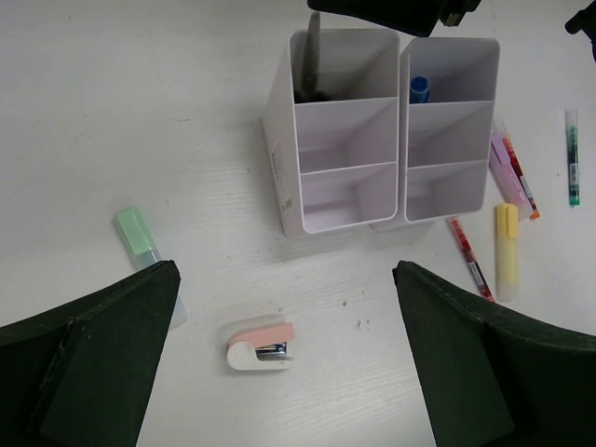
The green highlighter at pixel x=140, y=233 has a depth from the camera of 33.1cm.
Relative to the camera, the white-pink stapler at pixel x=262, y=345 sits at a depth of 33.6cm.
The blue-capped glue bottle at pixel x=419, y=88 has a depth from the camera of 31.2cm.
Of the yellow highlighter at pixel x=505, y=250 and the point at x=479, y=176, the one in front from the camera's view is the point at x=479, y=176.
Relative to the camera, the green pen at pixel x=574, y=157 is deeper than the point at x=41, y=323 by 42.2cm.
